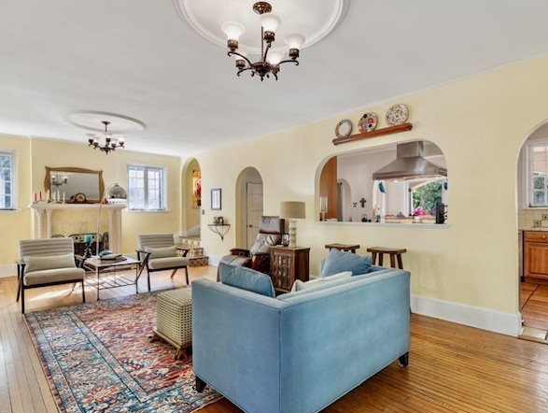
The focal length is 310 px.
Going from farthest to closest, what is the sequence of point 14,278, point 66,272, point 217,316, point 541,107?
1. point 14,278
2. point 66,272
3. point 541,107
4. point 217,316

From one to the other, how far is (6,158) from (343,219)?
310 inches

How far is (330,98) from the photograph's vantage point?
409 centimetres

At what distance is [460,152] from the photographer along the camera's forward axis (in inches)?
139

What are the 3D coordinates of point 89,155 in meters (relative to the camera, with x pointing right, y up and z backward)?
(-4.22, 1.16, -7.02)

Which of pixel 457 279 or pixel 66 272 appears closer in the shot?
pixel 457 279

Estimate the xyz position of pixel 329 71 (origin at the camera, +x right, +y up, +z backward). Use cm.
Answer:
(60, 145, -330)

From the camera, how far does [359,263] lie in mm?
2634

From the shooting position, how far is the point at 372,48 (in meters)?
2.83

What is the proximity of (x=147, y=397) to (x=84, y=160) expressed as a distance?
20.9 feet

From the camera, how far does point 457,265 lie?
11.6 feet

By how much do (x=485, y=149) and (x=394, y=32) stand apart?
175cm

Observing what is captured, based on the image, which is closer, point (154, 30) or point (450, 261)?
point (154, 30)

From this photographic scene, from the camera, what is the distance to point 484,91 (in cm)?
334

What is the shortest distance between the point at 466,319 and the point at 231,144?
5.38 m

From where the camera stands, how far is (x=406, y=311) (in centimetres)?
250

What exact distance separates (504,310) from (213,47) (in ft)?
13.0

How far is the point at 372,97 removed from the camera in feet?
13.3

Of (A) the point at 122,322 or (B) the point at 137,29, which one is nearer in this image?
(B) the point at 137,29

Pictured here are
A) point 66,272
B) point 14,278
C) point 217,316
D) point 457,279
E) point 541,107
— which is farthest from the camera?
point 14,278

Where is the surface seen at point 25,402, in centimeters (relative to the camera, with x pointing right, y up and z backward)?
(-170, -134, -209)

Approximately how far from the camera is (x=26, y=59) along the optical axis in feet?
9.92

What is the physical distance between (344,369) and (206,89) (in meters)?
3.37
